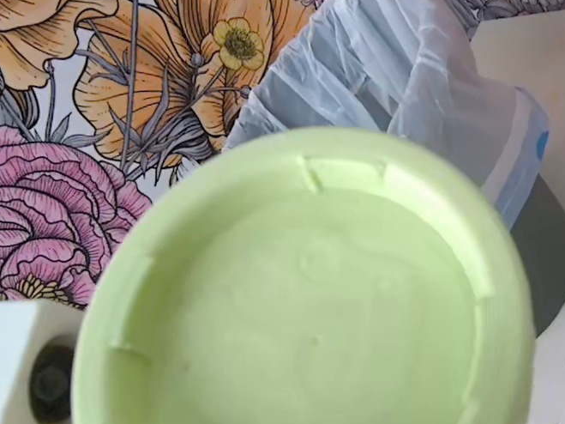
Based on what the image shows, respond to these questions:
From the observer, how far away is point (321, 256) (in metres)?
0.11

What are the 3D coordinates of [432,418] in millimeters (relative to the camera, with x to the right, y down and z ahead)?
(24, 31, 89)

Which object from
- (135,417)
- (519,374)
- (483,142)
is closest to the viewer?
(519,374)

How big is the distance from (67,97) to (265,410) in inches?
24.63

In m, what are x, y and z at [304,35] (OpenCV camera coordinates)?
(0.024, -0.141, 0.526)

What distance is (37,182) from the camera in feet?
2.22

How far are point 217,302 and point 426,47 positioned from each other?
0.945 ft

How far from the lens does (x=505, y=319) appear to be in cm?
8.7

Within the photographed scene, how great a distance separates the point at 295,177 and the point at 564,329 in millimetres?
461

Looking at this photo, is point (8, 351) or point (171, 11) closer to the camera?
point (8, 351)

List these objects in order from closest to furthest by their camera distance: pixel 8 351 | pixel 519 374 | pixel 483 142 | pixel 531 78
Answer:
pixel 519 374 < pixel 8 351 < pixel 483 142 < pixel 531 78

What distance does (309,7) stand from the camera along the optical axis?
775 mm

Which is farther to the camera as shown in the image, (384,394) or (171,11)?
(171,11)

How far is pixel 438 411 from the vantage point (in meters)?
0.09

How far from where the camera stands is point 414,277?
0.10 m

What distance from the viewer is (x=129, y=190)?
713 millimetres

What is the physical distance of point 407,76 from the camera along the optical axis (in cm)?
51.5

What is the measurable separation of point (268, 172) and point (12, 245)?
617 millimetres

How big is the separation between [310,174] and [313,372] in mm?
35

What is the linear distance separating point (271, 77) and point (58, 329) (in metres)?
0.42

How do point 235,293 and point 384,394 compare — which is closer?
point 384,394

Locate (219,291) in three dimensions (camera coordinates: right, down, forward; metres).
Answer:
(-0.011, 0.015, 0.117)

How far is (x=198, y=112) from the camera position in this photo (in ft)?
2.41
